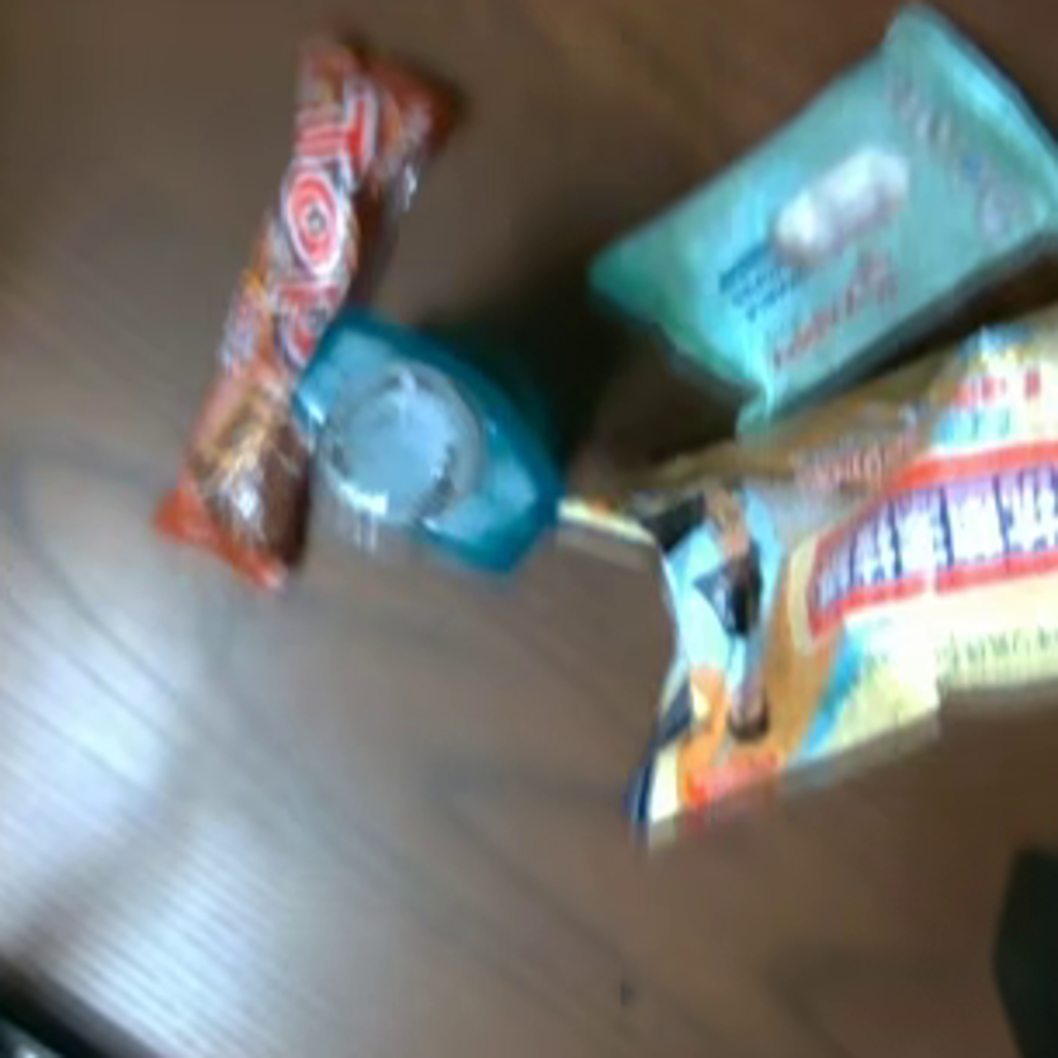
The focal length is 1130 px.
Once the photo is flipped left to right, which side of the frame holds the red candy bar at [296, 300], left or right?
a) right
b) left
a
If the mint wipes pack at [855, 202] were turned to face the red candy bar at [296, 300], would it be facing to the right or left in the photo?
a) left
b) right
a
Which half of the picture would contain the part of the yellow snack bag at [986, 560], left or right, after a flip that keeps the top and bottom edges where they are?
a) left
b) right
a
